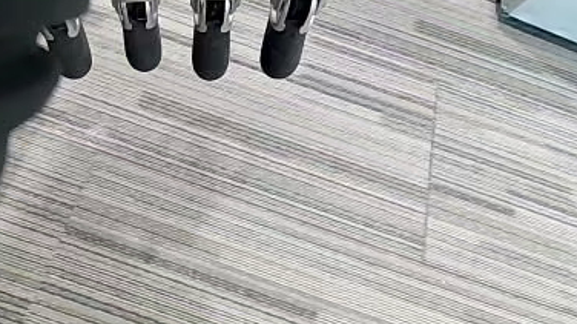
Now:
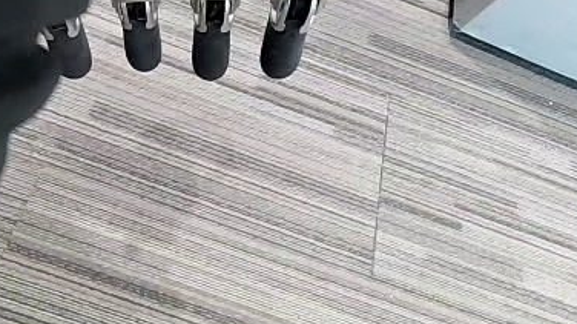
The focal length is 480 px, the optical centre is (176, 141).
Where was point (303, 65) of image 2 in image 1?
[347, 52]
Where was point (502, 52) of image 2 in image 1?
[553, 37]
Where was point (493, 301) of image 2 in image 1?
[548, 288]
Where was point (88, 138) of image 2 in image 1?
[138, 127]
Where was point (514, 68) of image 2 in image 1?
[566, 53]
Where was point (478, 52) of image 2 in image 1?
[527, 37]
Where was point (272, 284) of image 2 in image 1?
[322, 269]
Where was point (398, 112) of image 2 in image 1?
[446, 99]
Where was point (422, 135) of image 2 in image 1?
[472, 122]
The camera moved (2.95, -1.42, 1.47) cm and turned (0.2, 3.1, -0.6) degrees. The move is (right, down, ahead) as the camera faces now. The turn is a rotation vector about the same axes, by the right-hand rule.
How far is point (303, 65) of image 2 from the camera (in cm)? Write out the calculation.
Match in image 1: (347, 52)
Lens distortion: small
Corrected for the turn = (347, 52) rotated by (-0.2, -3.1, 0.6) degrees = (319, 57)
Parallax in x = 319 − 303 = 16 px
Pixels from centre = 319 − 176 = 143 px
Depth = (focal length × move right − pixels from centre × move ahead) / parallax = (480 × 2.95 − 143 × 1.47) / 16 = (1416 − 210.21) / 16 = 1205.79 / 16 = 75.4 cm
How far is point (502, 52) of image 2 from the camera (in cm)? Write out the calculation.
Match in image 1: (553, 37)
Lens distortion: small
Corrected for the turn = (553, 37) rotated by (-0.2, -3.1, 0.6) degrees = (513, 46)
Parallax in x = 513 − 502 = 11 px
Pixels from centre = 513 − 176 = 337 px
Depth = (focal length × move right − pixels from centre × move ahead) / parallax = (480 × 2.95 − 337 × 1.47) / 11 = (1416 − 495.39) / 11 = 920.61 / 11 = 83.7 cm
